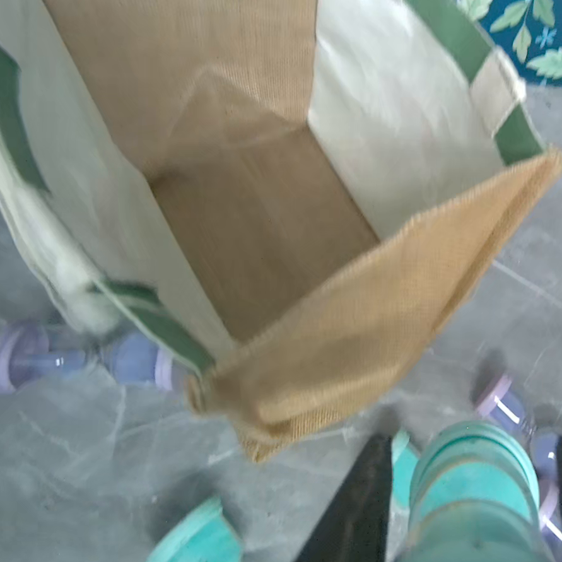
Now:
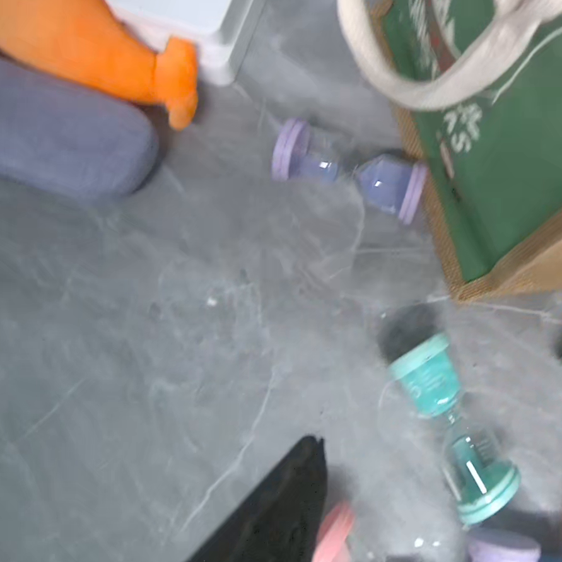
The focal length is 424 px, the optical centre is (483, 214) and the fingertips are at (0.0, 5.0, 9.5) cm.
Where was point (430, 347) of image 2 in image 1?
[189, 523]
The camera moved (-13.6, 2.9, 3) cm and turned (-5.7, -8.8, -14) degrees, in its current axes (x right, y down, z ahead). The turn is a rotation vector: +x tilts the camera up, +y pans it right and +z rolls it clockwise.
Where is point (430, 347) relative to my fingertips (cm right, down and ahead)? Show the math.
In image 1: (189, 523)
Lens distortion: small
With the camera's turn undone = (189, 523) rotated by (5.7, 8.8, 14) degrees = (239, 379)
Parallax in x = 239 - 430 = -191 px
Pixels from centre = 239 - 483 = -244 px
Depth = (focal length * move right - pixels from centre * move ahead) / parallax = (424 * (-13.6) - (-244) * 3) / (-191) = (-5766.4 - (-732)) / (-191) = -5034.4 / (-191) = 26.4 cm
Right of the camera ~ -3.3 cm
Down from the camera ~ 7.7 cm
From the fingertips = (right, down, depth) - fingertips = (-3.3, 7.7, 26.4) - (0.0, 5.0, 9.5) = (-3.3, 2.7, 16.9) cm
Between the fingers? no
